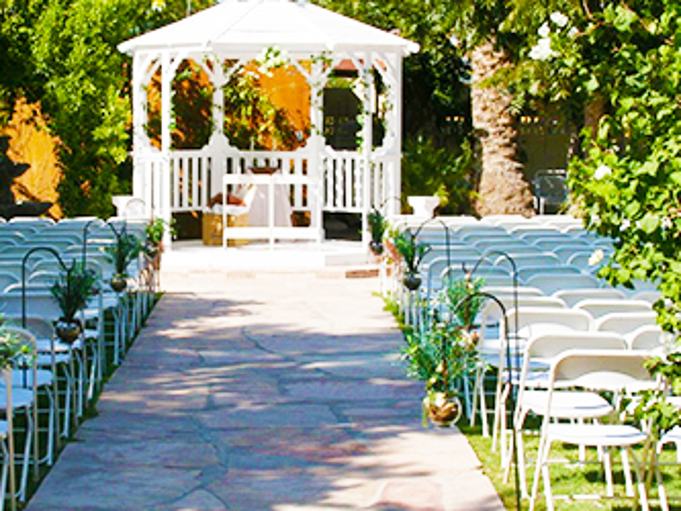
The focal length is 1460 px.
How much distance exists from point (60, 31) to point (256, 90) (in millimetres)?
3262

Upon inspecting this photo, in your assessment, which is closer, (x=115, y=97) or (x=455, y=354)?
(x=455, y=354)

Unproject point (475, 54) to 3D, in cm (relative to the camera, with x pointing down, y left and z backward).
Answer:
(-324, -216, -2377)

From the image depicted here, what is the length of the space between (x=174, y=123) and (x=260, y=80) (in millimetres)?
1553

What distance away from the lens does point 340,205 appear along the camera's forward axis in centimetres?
2096

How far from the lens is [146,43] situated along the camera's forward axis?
64.9ft

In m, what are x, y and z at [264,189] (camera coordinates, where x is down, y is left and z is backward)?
(-0.96, 1.10, -21.19)

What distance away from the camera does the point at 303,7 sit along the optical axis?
21.0 m

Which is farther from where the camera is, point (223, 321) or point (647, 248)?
point (223, 321)

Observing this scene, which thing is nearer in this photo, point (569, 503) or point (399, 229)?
point (569, 503)

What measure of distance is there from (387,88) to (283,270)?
3.69 m

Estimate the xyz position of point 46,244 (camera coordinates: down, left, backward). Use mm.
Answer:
(-102, 2652, -13035)

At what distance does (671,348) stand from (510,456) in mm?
1042

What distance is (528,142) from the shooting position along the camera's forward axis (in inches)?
1201

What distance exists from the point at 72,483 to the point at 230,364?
399cm

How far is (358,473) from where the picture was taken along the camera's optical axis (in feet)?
25.2

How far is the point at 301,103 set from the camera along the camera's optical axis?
24231 mm

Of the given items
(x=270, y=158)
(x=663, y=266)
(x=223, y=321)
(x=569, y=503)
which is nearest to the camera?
(x=663, y=266)

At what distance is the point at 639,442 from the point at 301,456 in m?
2.21

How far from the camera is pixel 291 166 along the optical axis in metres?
23.1

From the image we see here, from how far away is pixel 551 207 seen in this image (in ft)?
94.2

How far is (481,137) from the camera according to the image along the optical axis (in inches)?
944

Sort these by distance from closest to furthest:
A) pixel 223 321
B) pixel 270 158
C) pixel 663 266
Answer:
pixel 663 266 < pixel 223 321 < pixel 270 158
